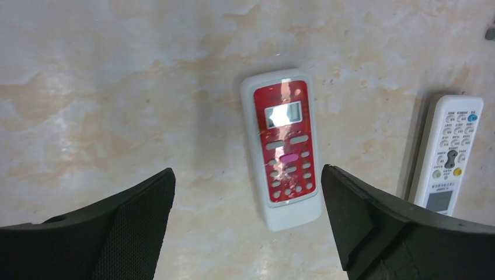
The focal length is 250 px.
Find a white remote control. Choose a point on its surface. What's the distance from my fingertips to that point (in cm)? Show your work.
Where the fingertips would meet: at (251, 172), depth ≈ 14.9 cm
White remote control: at (454, 111), depth ≈ 21.8 cm
Ahead = object depth - fingertip depth = 21.8 - 14.9 = 6.9 cm
Right of the fingertips ≈ 17.7 cm
Down from the fingertips ≈ -4.5 cm
Distance = √(ahead² + right² + down²) = √(6.9² + 17.7² + (-4.5)²) = 19.5 cm
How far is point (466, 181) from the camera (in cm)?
28.1
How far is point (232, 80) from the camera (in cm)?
18.7
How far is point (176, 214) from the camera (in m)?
0.208
